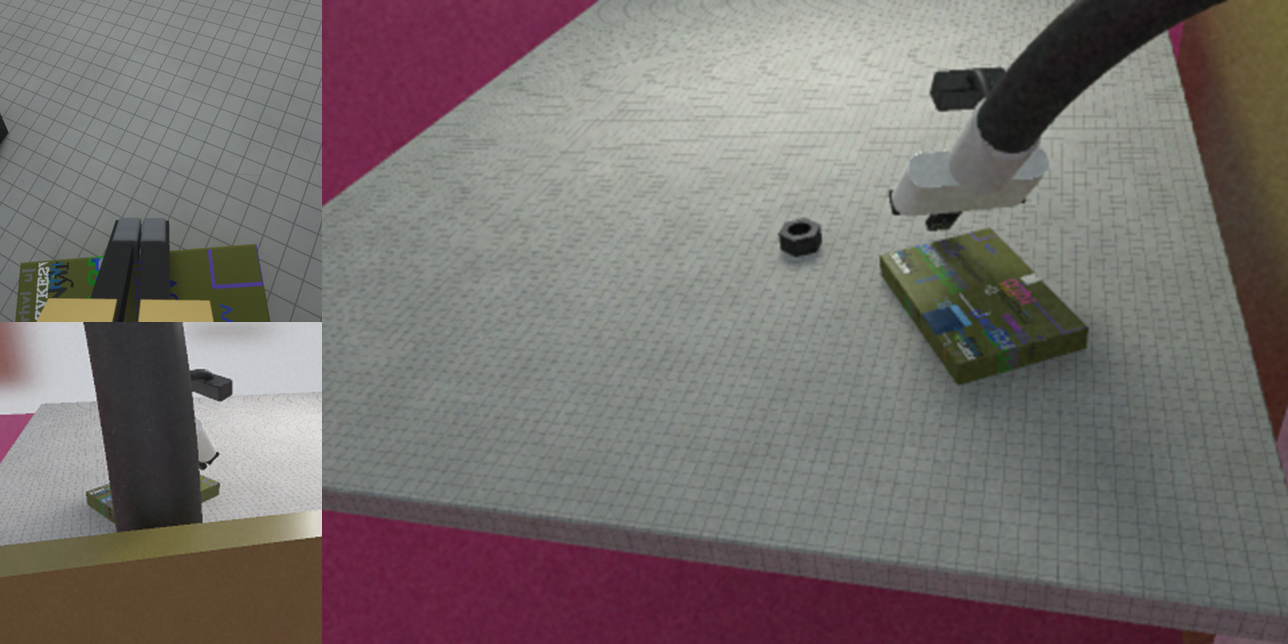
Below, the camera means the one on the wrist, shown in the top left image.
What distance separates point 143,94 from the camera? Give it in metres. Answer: about 0.183 m
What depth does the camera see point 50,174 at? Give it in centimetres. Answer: about 17.3 cm
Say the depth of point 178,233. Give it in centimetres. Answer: about 15.1 cm
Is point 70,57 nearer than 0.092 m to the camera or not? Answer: nope
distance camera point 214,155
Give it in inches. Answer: about 6.4 in
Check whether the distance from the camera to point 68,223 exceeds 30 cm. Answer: nope
